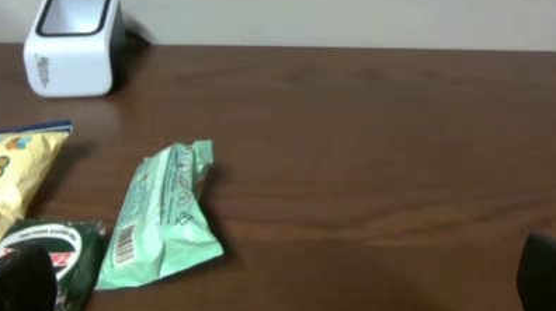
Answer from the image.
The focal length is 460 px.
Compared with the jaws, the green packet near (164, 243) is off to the left.
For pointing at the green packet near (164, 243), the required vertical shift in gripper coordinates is down.
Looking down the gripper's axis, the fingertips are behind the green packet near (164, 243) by 149 mm.
